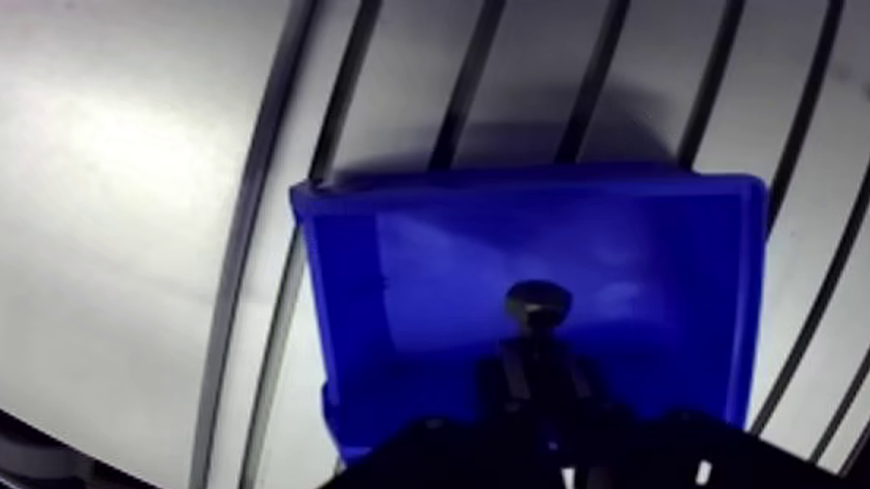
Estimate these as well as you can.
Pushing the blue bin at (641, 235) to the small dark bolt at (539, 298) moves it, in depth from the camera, closer
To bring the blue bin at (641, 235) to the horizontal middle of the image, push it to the left.
